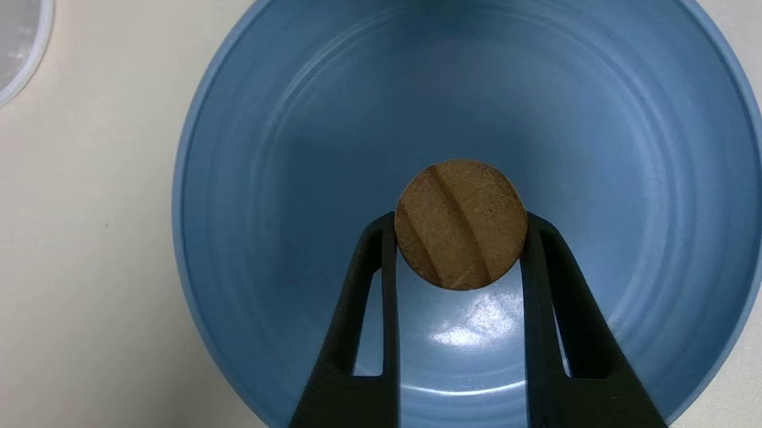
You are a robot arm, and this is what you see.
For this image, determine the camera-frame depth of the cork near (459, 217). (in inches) 4.5 in.
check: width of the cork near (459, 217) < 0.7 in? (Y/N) N.
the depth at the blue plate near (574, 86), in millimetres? 169 mm.
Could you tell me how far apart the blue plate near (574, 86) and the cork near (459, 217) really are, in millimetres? 89 mm.
